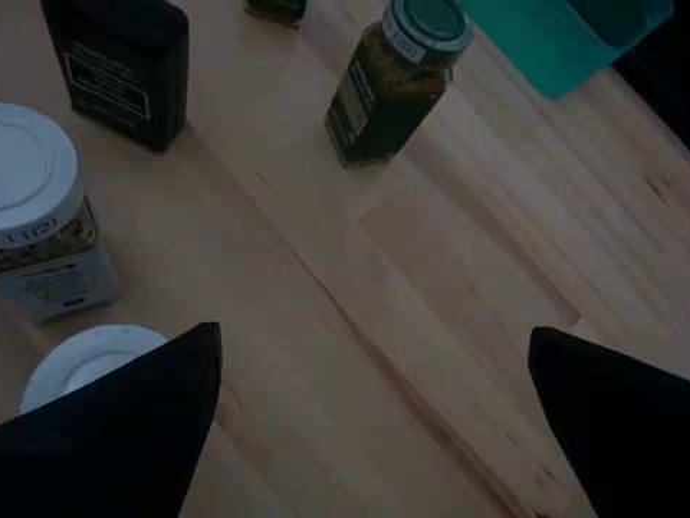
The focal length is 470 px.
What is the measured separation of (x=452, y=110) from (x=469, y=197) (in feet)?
0.249

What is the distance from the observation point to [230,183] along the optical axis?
0.280m

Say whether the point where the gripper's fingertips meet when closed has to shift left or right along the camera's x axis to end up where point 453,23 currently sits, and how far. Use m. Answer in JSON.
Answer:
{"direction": "right", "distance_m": 0.044}

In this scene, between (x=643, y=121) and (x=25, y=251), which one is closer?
(x=25, y=251)

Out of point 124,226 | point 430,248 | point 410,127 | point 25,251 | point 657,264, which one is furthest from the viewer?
point 657,264

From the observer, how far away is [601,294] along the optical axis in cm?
34.7

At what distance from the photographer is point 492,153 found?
36.1cm

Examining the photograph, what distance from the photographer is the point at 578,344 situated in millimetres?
93

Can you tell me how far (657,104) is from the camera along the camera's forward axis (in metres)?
0.450

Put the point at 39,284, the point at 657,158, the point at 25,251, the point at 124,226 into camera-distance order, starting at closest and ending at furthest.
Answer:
1. the point at 25,251
2. the point at 39,284
3. the point at 124,226
4. the point at 657,158

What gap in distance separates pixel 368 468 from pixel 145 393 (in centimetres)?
20.4

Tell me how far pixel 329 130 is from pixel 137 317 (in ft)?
0.551

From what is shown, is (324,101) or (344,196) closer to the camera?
(344,196)

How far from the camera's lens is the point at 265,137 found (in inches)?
11.79

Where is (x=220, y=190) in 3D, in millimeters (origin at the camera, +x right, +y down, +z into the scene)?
(-74, -41, 276)

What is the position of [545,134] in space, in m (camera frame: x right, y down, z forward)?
(0.167, -0.104, 0.390)

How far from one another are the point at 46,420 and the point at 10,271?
0.125 m

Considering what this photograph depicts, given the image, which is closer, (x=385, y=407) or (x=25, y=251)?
(x=25, y=251)

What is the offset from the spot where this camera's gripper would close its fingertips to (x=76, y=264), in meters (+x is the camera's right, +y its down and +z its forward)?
(-0.111, -0.017, 0.066)

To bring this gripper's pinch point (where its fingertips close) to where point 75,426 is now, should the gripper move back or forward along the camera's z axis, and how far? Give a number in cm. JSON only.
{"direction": "back", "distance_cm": 5.0}

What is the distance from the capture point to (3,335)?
214 millimetres

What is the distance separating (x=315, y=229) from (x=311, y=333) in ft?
0.212

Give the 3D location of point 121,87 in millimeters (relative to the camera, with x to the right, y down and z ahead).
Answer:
(-111, -85, 229)

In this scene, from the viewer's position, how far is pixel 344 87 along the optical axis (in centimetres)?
28.0

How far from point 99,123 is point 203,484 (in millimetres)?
205

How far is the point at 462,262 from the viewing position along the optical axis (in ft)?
1.035

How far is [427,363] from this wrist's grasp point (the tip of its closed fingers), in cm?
18.1
